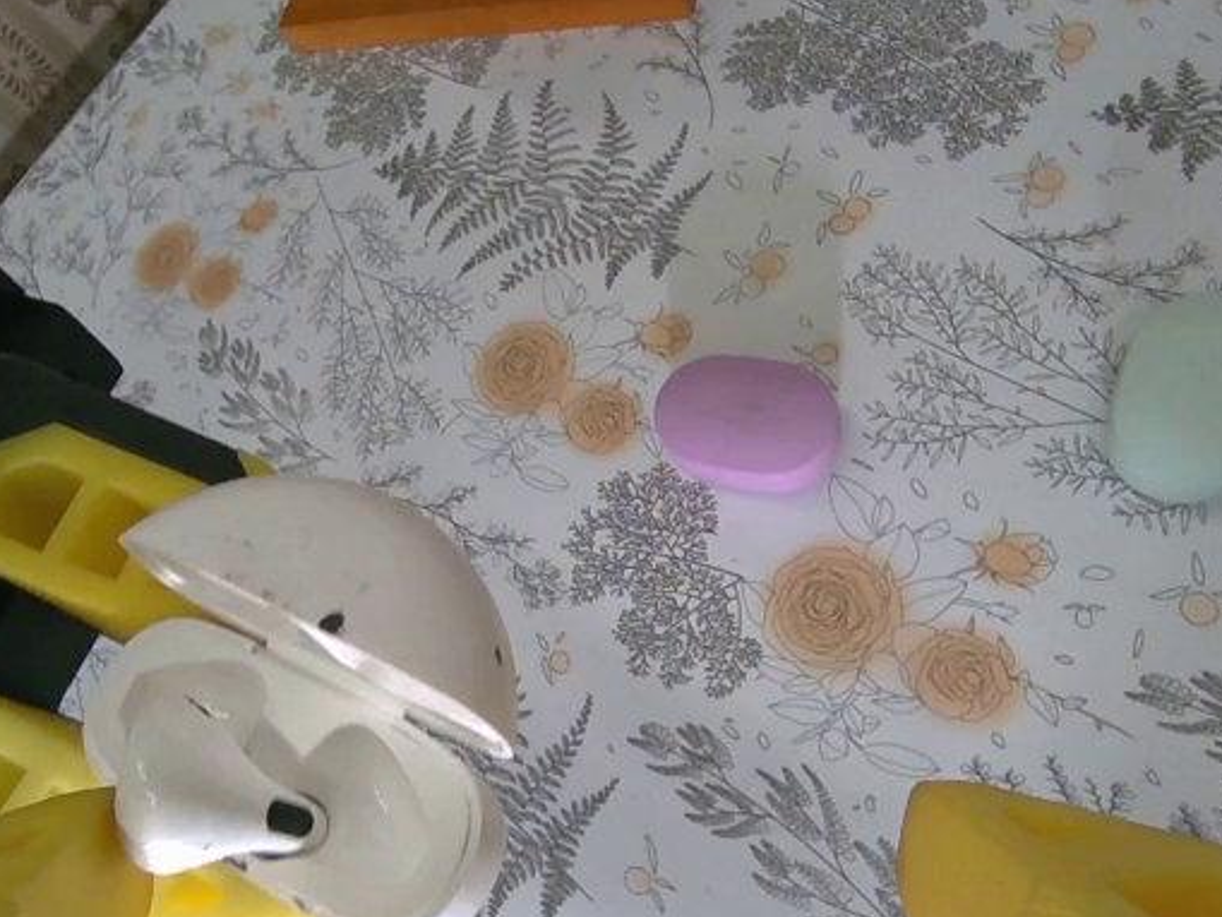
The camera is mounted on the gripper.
- Which way across the photo must the closed lilac case at pixel 750,423 be dragged so that it reaches the earbud? Answer right or left.
Options: right | left
- left
- In the photo, is the closed mint-green case at pixel 1199,397 right or left of the earbud?
Options: right | left
- right
- Is the width of the closed lilac case at pixel 750,423 greater than 10 cm?
Options: Yes | No
- No
